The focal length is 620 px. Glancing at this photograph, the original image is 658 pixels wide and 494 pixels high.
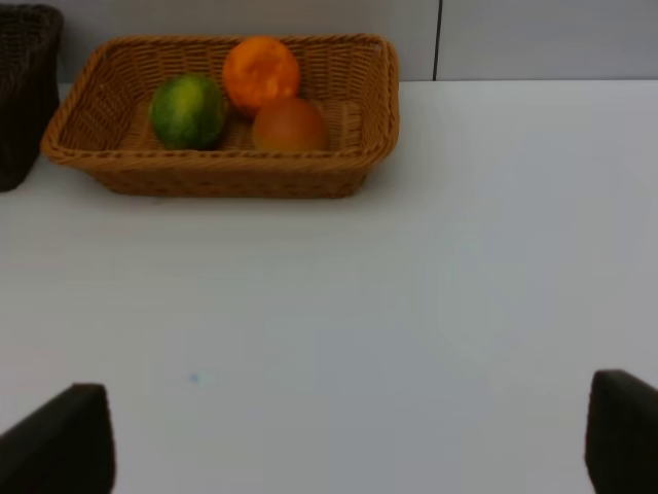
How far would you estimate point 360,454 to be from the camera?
0.36 metres

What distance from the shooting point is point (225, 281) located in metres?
0.46

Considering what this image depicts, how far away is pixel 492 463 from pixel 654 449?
0.28 meters

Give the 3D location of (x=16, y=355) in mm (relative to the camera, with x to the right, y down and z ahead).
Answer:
(-211, 71, 426)

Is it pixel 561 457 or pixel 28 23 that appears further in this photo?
pixel 28 23

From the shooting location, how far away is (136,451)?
373 mm

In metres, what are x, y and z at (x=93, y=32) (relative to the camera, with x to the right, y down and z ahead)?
(-0.226, -0.212, 0.605)

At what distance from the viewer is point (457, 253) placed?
0.46m

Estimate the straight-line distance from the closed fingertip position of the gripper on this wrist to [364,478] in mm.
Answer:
253

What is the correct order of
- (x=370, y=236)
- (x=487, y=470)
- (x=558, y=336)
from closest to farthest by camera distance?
(x=487, y=470)
(x=558, y=336)
(x=370, y=236)

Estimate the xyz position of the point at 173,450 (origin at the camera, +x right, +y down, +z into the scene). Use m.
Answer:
(-0.091, 0.118, 0.372)

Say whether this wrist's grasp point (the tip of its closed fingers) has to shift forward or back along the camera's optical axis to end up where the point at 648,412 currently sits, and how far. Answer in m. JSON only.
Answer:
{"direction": "back", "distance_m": 0.022}

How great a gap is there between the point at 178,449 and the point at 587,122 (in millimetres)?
438

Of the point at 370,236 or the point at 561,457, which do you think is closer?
the point at 561,457

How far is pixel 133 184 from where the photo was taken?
508 millimetres

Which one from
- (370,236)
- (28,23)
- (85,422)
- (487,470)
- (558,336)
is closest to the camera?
(85,422)

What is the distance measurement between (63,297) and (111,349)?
6.7 centimetres

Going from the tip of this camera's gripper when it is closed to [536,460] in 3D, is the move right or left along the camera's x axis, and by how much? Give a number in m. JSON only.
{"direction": "right", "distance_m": 0.114}

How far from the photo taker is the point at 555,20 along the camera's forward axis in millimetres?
565

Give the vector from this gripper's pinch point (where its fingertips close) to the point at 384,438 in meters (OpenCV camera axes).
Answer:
(0.029, 0.080, 0.248)

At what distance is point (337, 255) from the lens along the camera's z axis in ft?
1.54

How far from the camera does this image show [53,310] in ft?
1.48

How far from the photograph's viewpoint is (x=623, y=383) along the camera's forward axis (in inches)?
4.24

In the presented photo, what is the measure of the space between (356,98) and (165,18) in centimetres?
19.5

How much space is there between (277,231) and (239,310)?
0.08 meters

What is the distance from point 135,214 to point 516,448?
34.3cm

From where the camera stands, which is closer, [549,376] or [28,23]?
[549,376]
